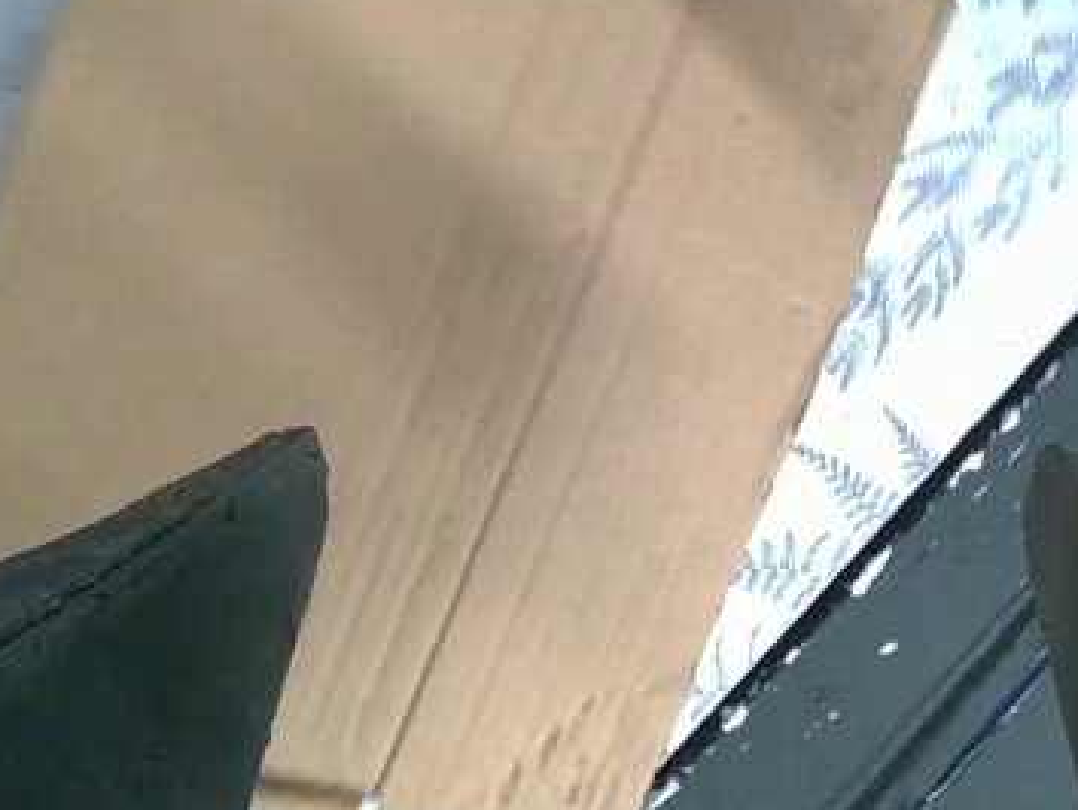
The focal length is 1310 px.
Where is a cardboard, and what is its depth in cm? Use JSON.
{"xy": [467, 111], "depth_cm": 21.5}
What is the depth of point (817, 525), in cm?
31.5
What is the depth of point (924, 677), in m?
0.335
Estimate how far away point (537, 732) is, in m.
0.239
